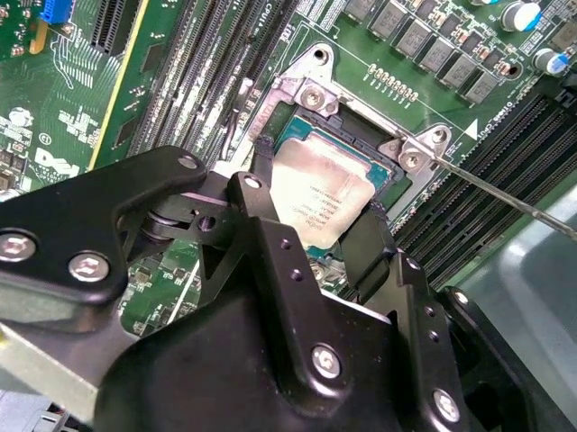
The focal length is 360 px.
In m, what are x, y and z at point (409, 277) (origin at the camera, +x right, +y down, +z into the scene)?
(0.038, 0.020, 0.110)

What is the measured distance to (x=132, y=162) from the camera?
0.092 m

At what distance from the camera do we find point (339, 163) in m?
0.140

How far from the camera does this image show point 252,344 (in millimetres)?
65

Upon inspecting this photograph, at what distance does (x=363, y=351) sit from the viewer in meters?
0.077

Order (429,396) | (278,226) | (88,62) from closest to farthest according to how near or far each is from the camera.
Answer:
(429,396) < (278,226) < (88,62)

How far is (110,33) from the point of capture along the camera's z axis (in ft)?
0.390

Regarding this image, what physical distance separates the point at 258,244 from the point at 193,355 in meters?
0.030

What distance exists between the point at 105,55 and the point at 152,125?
3.0 cm

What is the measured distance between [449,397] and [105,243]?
2.85 inches

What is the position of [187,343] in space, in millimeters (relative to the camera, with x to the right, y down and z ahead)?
(-16, 21, 59)

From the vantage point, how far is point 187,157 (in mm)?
106

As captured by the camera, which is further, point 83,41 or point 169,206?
point 83,41

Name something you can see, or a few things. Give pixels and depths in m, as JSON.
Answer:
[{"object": "open socket", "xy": [353, 143], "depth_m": 0.141}, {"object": "cpu", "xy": [315, 202], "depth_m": 0.148}]

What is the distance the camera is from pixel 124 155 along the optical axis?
0.472 ft

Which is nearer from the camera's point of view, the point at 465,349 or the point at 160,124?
the point at 465,349

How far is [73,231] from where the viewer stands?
0.066 metres

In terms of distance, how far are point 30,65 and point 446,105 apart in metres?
0.159
